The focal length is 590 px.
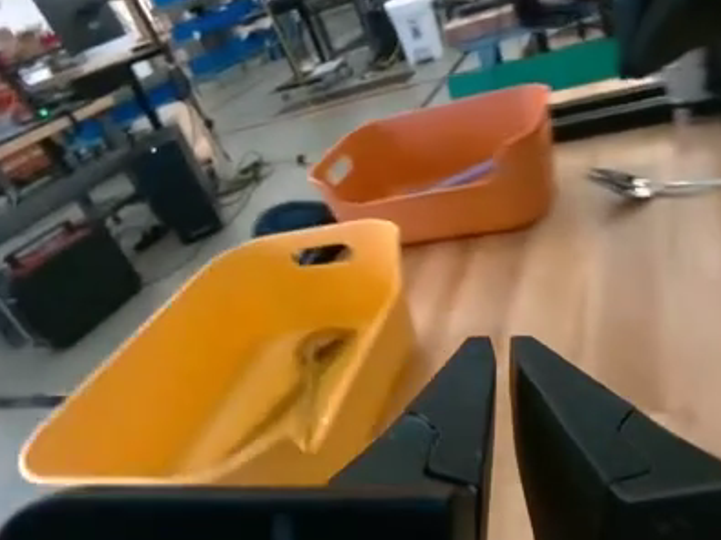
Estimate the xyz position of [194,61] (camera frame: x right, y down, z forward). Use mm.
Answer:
(-1542, -1984, 5858)

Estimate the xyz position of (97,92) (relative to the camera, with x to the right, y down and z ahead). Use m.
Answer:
(-1.597, -1.101, 3.900)

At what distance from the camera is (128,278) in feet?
10.697

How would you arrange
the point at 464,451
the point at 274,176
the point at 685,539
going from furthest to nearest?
the point at 274,176 > the point at 464,451 > the point at 685,539

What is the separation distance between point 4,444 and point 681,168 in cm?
259.1

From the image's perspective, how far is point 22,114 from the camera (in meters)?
3.681

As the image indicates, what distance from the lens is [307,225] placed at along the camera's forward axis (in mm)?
556

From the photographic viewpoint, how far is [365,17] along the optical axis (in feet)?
18.586

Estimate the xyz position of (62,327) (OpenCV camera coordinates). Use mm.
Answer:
(-1360, 266, 2971)

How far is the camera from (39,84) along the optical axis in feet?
12.275

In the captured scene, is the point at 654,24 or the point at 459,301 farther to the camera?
the point at 459,301

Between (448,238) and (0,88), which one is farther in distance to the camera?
(0,88)

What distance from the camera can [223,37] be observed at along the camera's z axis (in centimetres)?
586.5

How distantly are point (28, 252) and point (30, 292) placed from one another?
0.344m

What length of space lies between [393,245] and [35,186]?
386.1cm

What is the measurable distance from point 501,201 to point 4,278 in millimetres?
2998

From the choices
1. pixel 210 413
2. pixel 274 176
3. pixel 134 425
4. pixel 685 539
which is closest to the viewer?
pixel 685 539

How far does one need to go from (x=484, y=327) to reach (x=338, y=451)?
0.450 ft

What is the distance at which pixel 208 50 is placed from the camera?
19.256 ft

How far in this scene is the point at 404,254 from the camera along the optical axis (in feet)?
1.671

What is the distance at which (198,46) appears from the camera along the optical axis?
5.829 m

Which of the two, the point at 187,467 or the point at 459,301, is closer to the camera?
the point at 187,467

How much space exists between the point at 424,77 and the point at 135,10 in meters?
2.300
